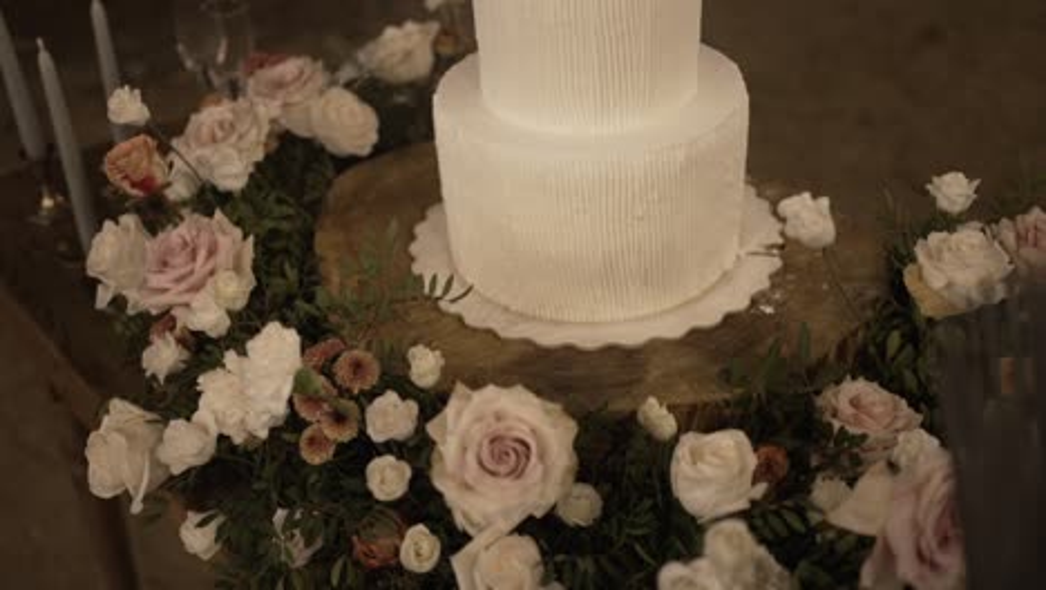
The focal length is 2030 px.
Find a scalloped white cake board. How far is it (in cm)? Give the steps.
Location: (631, 329)
Endpoints: (421, 276), (769, 284)
Apparent size = √((769 − 421)² + (284 − 276)²) = 348 px
True size ≈ 26.6 cm
Depth = focal length × true size ÷ apparent size = 2030 × 26.6 ÷ 348 = 155.2 cm
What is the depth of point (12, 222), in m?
1.91
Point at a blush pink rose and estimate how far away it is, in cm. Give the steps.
Location: (191, 260)
Endpoints: (139, 298), (240, 231)
Apparent size = √((240 − 139)² + (298 − 231)²) = 121 px
True size ≈ 9.1 cm
Depth = focal length × true size ÷ apparent size = 2030 × 9.1 ÷ 121 = 152.7 cm
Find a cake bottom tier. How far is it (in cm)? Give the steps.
Location: (595, 202)
Endpoints: (448, 211), (743, 195)
Apparent size = √((743 − 448)² + (211 − 195)²) = 295 px
True size ≈ 21.8 cm
Depth = focal length × true size ÷ apparent size = 2030 × 21.8 ÷ 295 = 150.0 cm
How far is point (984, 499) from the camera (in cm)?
109.6
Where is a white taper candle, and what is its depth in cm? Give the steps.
Location: (68, 150)
Endpoints: (41, 41), (90, 249)
Apparent size = √((90 − 41)² + (249 − 41)²) = 214 px
True size ≈ 18.6 cm
Depth = focal length × true size ÷ apparent size = 2030 × 18.6 ÷ 214 = 176.4 cm
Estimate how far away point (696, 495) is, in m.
1.33
